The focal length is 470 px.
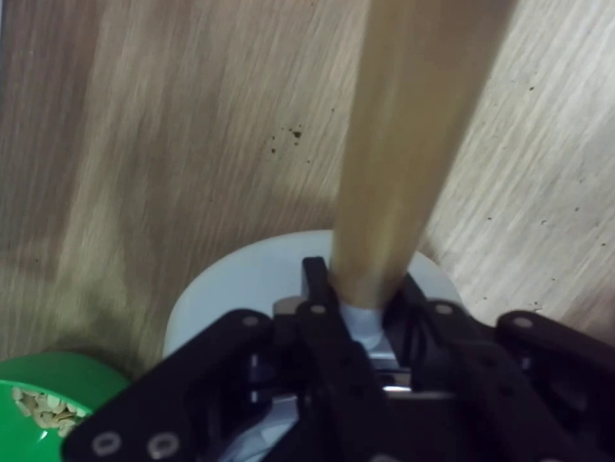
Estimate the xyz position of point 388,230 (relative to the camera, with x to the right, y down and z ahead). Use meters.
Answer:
(0.020, 0.000, 0.122)

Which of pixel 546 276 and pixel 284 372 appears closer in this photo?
pixel 284 372

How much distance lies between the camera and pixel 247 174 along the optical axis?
0.249 metres

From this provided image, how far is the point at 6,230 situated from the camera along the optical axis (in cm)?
26.8

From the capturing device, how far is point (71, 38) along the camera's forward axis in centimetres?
22.3

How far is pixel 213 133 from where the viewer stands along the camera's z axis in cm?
24.1

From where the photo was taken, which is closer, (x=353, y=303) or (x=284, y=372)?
(x=284, y=372)

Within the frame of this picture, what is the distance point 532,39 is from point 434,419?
19.3 cm

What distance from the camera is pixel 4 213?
0.264 metres

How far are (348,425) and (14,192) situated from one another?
0.257 meters

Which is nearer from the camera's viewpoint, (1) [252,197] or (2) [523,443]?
(2) [523,443]

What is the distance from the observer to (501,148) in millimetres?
241

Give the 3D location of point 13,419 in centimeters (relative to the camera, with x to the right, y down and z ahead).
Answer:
(-21.0, 13.5, 32.0)

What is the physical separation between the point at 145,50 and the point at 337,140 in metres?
0.105

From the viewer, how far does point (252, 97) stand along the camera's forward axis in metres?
0.233

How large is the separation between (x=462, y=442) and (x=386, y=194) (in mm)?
54

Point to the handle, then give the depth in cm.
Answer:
[403,129], 9.9 cm

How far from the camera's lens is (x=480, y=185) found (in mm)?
249
